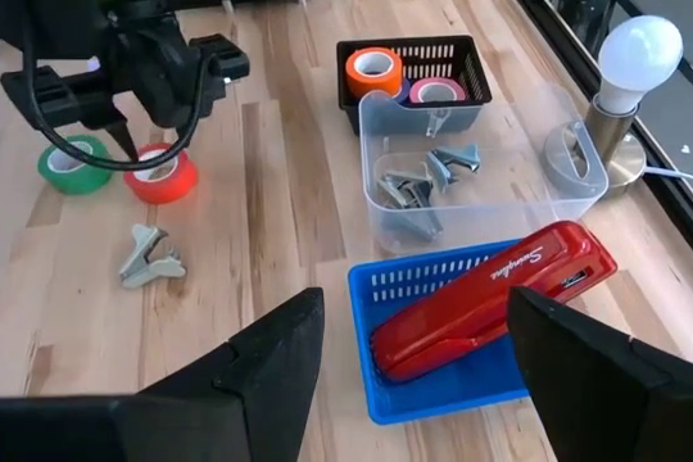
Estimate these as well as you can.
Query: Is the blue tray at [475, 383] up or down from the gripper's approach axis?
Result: down
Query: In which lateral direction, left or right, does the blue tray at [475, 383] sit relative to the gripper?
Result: right
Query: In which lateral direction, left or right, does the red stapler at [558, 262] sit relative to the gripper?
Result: right
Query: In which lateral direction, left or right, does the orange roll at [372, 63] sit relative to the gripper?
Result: left
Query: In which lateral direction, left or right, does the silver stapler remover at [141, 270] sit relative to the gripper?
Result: left
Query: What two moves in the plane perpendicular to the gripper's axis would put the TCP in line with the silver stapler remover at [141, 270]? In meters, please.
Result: left: 0.222 m, down: 0.104 m
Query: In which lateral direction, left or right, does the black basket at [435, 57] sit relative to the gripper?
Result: right
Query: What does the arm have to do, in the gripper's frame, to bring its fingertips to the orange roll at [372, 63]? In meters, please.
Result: left: 0.024 m, up: 0.066 m, forward: 0.410 m
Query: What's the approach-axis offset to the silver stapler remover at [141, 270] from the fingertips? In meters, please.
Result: 0.230 m
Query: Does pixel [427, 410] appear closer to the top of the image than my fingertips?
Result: no
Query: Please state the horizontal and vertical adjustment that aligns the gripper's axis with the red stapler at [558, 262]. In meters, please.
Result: right: 0.090 m, down: 0.046 m
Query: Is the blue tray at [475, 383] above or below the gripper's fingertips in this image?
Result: below
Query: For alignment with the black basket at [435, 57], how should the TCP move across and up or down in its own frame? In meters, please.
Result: right: 0.049 m, up: 0.074 m
